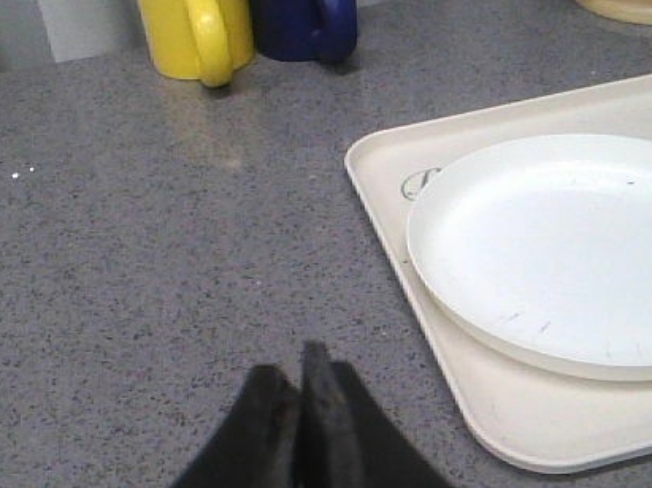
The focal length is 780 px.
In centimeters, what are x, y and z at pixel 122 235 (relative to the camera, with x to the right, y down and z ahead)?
(-12.3, -0.5, 46.8)

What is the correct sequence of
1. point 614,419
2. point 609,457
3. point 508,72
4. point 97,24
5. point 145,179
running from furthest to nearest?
point 97,24, point 508,72, point 145,179, point 614,419, point 609,457

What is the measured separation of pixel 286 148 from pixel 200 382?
0.211 metres

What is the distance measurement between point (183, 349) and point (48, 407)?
68 millimetres

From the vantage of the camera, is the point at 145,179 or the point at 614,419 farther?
the point at 145,179

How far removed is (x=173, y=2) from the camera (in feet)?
1.918

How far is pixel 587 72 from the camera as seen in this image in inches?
22.68

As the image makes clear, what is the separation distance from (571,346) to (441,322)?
60 millimetres

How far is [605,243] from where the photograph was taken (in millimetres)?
419

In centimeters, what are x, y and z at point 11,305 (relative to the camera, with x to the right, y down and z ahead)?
(-17.3, 3.4, 42.5)

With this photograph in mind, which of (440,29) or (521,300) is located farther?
(440,29)

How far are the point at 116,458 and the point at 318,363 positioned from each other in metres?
0.250

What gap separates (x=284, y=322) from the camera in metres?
0.396

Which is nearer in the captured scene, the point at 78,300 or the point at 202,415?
the point at 202,415

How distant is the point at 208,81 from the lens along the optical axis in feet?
1.932

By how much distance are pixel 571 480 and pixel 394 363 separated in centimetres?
9.3

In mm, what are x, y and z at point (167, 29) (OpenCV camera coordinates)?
(-124, -168, 604)

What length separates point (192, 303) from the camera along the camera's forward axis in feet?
1.357

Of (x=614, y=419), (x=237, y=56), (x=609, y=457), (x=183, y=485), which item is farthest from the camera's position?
(x=237, y=56)

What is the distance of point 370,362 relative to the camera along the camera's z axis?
1.214 ft

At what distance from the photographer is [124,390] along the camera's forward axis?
1.208 ft

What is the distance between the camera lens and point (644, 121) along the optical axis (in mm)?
514
